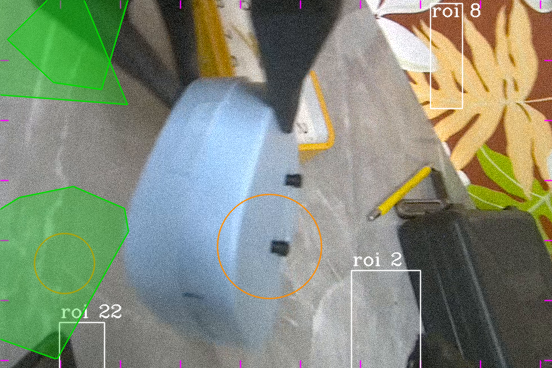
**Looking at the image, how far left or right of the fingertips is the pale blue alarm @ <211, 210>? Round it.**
Left: 1 centimeter

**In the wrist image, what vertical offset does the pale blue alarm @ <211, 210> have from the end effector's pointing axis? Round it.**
Up: 2 centimeters

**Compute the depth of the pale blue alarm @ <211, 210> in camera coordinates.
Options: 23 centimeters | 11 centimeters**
11 centimeters

